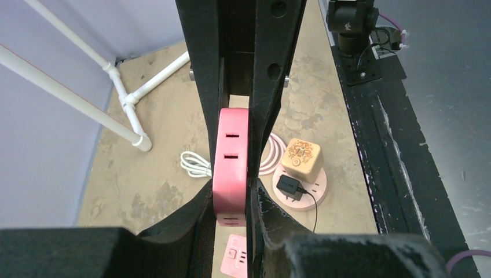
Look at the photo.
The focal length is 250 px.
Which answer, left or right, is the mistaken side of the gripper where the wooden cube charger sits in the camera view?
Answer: left
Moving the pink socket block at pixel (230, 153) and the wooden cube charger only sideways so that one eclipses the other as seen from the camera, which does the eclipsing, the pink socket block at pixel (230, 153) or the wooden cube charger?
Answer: the pink socket block
